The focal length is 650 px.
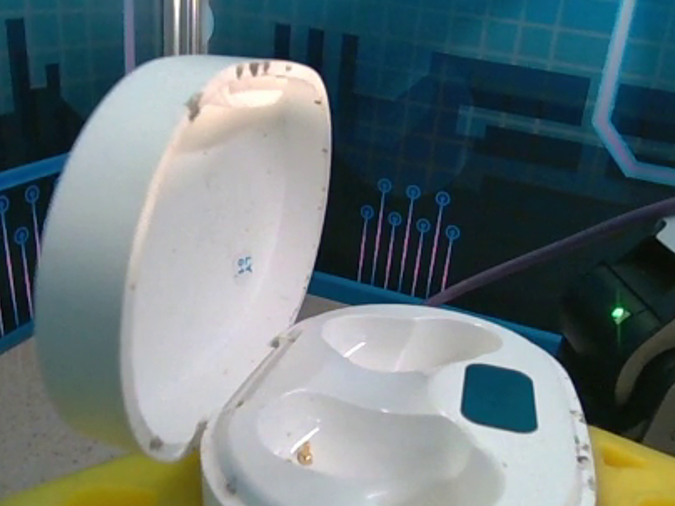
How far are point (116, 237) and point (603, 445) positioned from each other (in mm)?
59

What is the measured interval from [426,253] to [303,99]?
72.0 cm

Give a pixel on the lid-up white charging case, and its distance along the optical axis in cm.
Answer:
(398, 483), 6.0 cm

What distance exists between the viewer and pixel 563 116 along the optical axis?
672mm

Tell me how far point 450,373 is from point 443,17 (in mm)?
677

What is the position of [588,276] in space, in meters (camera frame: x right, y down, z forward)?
(0.123, 0.011, 0.310)

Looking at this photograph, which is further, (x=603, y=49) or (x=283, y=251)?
(x=603, y=49)

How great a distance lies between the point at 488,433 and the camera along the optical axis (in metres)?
0.06

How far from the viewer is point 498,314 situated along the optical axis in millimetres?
787

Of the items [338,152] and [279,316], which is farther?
[338,152]

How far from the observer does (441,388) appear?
0.07 metres

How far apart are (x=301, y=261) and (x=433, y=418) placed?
4.5 centimetres

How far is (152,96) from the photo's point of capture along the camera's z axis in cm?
5.5

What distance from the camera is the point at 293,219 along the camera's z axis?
3.91 inches

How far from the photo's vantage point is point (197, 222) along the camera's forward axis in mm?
78

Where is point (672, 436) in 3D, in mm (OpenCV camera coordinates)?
(138, 76, 259)

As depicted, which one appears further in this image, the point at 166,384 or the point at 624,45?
the point at 624,45

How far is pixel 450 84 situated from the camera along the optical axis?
71.0cm
